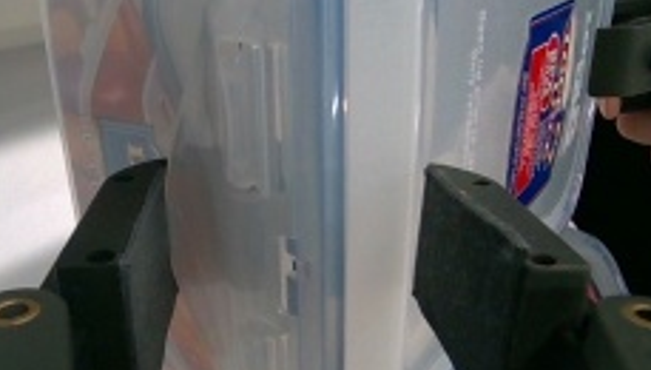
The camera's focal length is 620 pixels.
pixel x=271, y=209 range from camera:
110 mm
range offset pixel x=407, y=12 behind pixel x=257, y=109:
23 mm
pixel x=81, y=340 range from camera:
79 mm
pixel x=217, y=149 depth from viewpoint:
114 mm
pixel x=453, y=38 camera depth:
158 mm
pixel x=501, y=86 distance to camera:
192 mm
